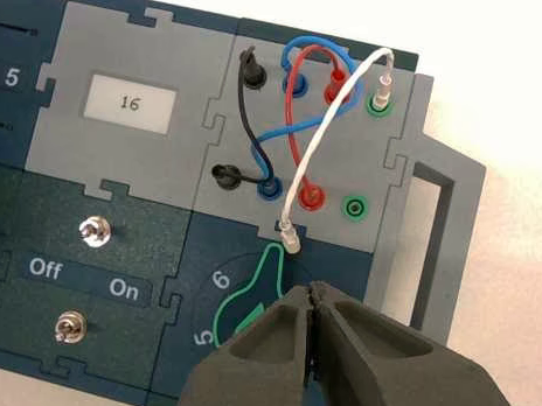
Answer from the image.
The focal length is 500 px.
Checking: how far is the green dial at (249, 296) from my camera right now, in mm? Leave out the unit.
270
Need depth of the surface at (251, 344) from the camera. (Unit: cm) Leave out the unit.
9.4
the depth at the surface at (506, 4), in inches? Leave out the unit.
13.9
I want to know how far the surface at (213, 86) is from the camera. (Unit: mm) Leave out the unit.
280
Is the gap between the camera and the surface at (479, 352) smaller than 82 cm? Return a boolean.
True
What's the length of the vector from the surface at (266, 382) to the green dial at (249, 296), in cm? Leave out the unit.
19.3
